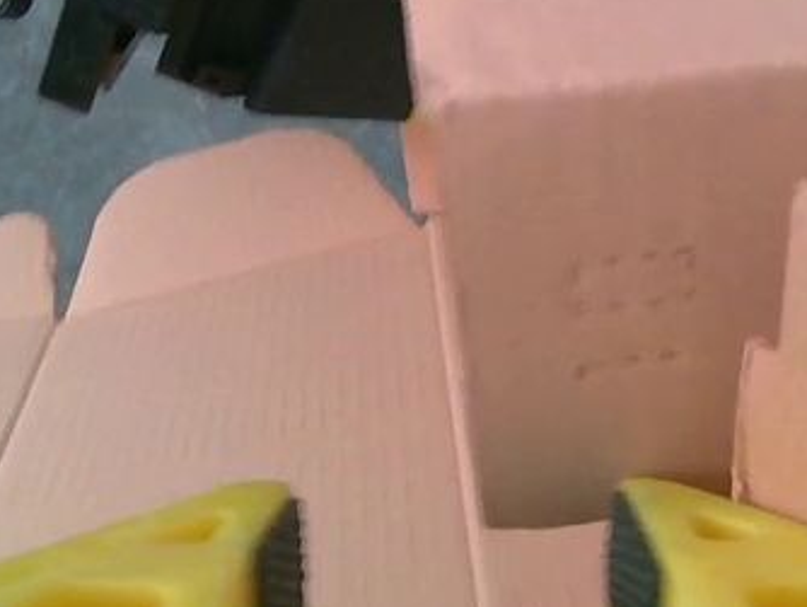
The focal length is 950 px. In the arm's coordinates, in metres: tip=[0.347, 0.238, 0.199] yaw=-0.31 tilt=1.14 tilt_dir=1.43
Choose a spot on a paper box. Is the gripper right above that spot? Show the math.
Paper box: pixel (655, 126)
Spot straight below the gripper: (458, 524)
Offset right in the picture ≈ 0.027 m
Offset up in the picture ≈ 0.018 m
Picture right, in the arm's axes = (cos(yaw), sin(yaw)) = (cos(-0.31), sin(-0.31)) = (0.952, -0.305)
Picture up, in the arm's axes = (-sin(yaw), cos(yaw)) = (0.305, 0.952)
Move = offset right × picture right + offset up × picture up = 0.027 × (0.952, -0.305) + 0.018 × (0.305, 0.952) = (0.031, 0.009) m
New position = tip + move = (0.347, 0.238) + (0.031, 0.009) = (0.378, 0.247) m
Length of the move = √(0.031² + 0.009²) = 0.032 m
Lined up (within 0.02 m)? 0.032 ≥ 0.02, so no
